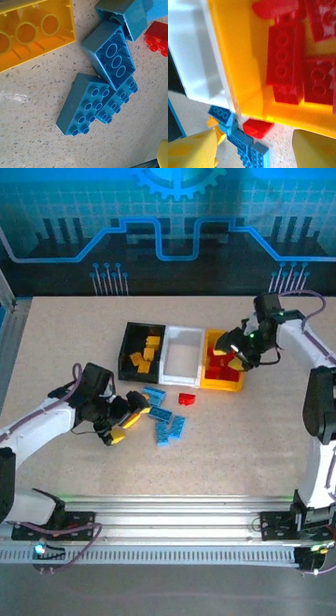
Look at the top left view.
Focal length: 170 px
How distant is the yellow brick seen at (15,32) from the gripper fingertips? about 7 cm
